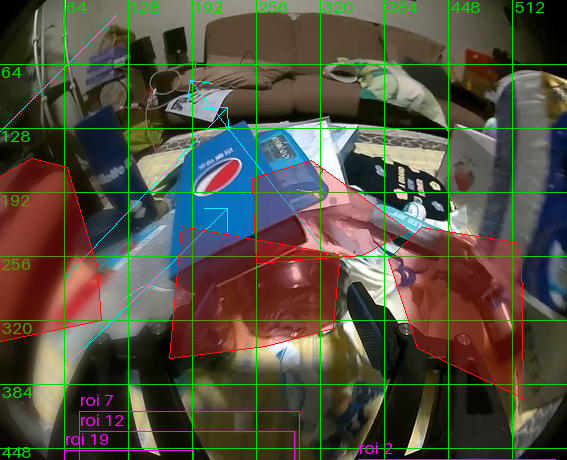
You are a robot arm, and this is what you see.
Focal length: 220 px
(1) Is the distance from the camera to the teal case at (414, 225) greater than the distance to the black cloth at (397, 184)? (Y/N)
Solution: N.
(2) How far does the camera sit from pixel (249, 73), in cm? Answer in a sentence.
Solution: From where the picture was taken, pixel (249, 73) is about 78.4 centimeters away.
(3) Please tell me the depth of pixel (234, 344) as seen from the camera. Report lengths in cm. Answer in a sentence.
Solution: From where the picture was taken, pixel (234, 344) is about 15.4 centimeters away.
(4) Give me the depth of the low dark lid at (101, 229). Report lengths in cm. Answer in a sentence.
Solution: The distance between the lens and the low dark lid at (101, 229) is 14.9 centimeters.
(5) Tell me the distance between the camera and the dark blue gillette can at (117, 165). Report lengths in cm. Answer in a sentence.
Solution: The distance between the lens and the dark blue gillette can at (117, 165) is 16.0 centimeters.
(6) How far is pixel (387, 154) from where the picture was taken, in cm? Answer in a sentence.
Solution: The depth of pixel (387, 154) is 36.1 centimeters.
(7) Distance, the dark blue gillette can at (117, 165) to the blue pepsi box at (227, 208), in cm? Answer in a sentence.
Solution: A string stretched from the dark blue gillette can at (117, 165) to the blue pepsi box at (227, 208) would measure 14.2 centimeters.
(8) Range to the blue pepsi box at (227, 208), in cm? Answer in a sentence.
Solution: The scene depth at the blue pepsi box at (227, 208) is 12.1 centimeters.
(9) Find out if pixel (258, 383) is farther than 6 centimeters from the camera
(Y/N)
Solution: Y.
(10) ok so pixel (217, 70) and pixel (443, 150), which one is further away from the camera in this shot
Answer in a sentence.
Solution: From the camera's viewpoint, the farther of pixel (217, 70) and pixel (443, 150) is pixel (217, 70).
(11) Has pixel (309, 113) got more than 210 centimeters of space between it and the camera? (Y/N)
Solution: N.
